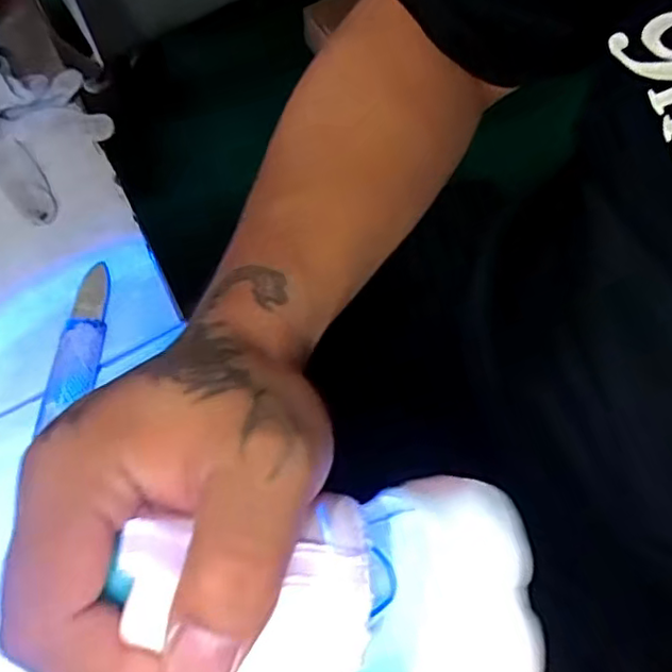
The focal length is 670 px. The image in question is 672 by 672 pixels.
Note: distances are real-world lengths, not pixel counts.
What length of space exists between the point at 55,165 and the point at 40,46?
144 mm

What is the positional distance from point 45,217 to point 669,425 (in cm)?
40.1

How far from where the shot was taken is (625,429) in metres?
0.38

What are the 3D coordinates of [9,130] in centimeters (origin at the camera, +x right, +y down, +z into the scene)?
(-23.8, -14.9, 46.4)

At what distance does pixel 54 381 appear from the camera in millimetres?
408

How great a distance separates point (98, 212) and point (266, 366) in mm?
288

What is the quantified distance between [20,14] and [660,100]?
490mm

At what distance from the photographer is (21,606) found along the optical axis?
0.563 ft

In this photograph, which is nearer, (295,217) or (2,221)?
(295,217)

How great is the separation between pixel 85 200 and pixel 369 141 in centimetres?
23.9

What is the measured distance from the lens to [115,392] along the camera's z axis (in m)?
0.20

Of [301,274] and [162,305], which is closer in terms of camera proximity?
[301,274]

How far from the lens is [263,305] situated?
0.24 m

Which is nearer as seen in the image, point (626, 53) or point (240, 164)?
point (626, 53)

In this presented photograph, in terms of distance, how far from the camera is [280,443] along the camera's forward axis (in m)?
0.18

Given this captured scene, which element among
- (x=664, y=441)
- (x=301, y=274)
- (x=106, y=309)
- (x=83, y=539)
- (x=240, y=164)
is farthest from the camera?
(x=240, y=164)

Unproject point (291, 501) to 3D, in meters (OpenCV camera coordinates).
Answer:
(-0.012, 0.042, 0.177)

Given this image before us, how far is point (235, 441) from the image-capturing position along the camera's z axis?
0.18m

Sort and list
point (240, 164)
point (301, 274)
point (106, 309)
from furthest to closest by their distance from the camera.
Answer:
point (240, 164) > point (106, 309) > point (301, 274)

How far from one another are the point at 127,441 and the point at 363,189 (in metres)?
0.16

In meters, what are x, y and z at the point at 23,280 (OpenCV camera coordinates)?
(-0.210, -0.037, 0.438)

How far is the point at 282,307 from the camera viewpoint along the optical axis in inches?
9.63

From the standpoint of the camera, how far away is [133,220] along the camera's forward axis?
45.5 centimetres
